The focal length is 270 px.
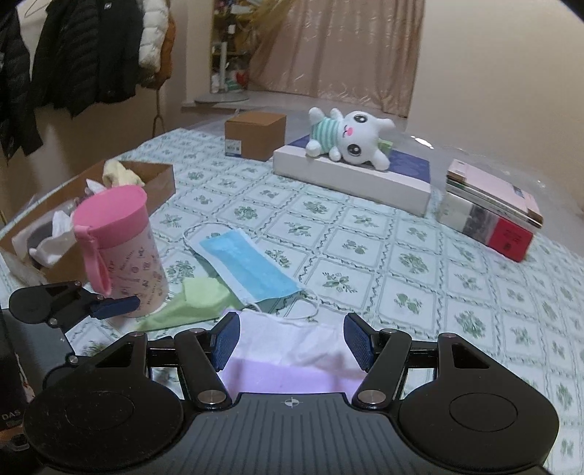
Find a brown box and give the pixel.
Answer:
(153, 179)

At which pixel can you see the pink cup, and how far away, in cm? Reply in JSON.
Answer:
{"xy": [120, 249], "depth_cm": 23.8}

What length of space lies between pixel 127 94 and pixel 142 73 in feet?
0.445

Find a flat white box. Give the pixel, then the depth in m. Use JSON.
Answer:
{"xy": [350, 179], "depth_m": 0.551}

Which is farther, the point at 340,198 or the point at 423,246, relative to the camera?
the point at 340,198

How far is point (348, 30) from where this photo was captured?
1529 millimetres

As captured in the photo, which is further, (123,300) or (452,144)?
(452,144)

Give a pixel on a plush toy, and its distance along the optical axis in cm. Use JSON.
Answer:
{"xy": [347, 139], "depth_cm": 52.5}

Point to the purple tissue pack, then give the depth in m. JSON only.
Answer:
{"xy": [292, 373], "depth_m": 0.183}

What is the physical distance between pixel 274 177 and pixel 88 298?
49.4cm

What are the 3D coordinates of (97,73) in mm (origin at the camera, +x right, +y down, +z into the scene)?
(-772, -711, 707)

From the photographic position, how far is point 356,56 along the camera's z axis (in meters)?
1.641

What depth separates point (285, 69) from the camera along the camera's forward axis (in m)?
1.926

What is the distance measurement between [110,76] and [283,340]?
120.5 cm

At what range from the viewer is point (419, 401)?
2.03 inches

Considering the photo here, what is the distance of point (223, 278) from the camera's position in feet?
1.043

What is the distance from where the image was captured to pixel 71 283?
0.625 ft

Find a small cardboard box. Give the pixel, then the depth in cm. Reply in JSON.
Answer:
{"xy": [256, 135], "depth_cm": 65.0}

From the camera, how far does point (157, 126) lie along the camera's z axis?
5.170ft

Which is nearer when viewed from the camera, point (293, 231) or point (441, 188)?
point (293, 231)

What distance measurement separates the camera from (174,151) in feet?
2.340

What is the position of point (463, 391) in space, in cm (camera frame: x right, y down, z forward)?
(4.3, 3.5, 5.2)

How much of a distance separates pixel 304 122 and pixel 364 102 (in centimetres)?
112.5
